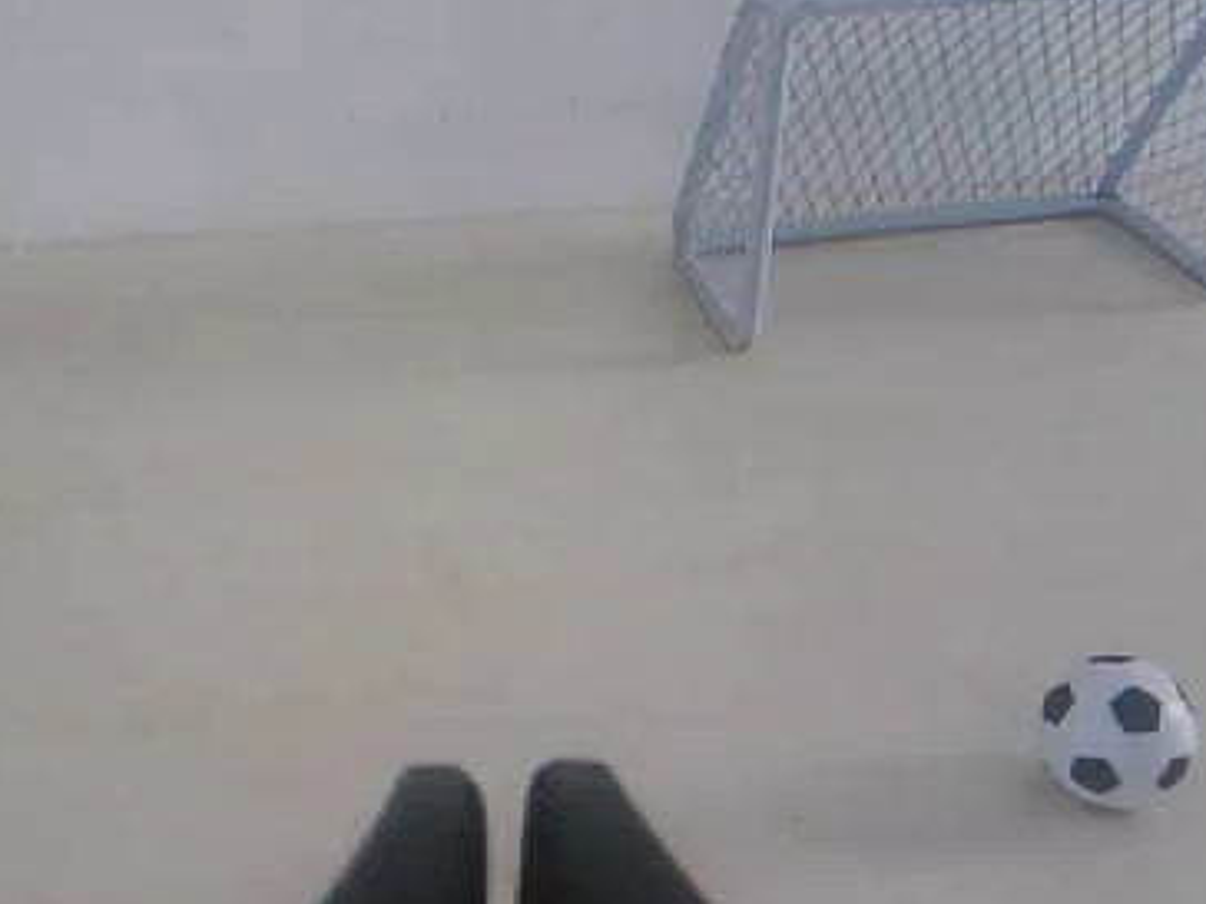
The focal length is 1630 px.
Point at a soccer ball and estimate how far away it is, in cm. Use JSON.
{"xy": [1114, 733], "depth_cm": 37.1}
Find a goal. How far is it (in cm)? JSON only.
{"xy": [1002, 117], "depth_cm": 65.4}
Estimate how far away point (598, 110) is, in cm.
66.3
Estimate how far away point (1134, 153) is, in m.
0.662
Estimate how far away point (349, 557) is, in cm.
47.5
